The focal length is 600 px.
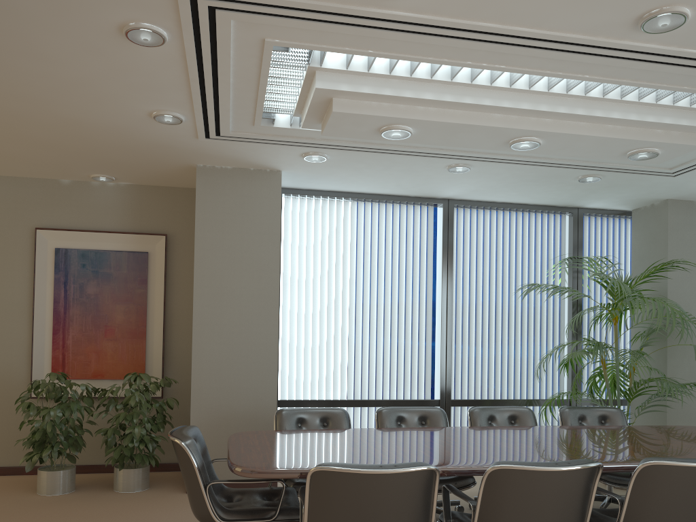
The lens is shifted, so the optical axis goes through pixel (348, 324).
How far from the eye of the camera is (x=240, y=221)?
5648mm

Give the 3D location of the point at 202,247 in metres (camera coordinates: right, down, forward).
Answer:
(-1.35, -0.72, 5.58)

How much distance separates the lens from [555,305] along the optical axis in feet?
23.3

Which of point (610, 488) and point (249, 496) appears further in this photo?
point (610, 488)

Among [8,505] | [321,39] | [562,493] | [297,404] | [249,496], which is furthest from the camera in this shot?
[297,404]

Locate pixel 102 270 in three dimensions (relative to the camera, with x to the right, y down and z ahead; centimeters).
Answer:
(-255, -56, 624)

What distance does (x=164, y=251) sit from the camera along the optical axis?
6349mm

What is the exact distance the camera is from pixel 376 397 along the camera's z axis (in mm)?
6646

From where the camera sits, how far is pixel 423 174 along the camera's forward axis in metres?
5.77

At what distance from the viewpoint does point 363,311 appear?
6.64 m

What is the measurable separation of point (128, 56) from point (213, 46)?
548mm

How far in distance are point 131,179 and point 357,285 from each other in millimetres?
2599

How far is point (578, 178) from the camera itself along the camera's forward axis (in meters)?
5.77

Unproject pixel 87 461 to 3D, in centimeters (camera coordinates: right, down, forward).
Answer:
(-270, 142, 622)

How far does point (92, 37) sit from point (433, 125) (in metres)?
2.08

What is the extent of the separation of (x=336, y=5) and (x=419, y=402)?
4.58 m

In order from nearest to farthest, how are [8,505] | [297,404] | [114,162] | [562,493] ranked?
1. [562,493]
2. [8,505]
3. [114,162]
4. [297,404]

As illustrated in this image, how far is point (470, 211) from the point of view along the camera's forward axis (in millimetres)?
6969

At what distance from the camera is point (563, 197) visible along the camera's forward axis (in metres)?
6.59

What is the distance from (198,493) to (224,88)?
8.24 ft

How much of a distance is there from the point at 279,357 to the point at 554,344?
10.6 ft

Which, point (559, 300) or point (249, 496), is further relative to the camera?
point (559, 300)
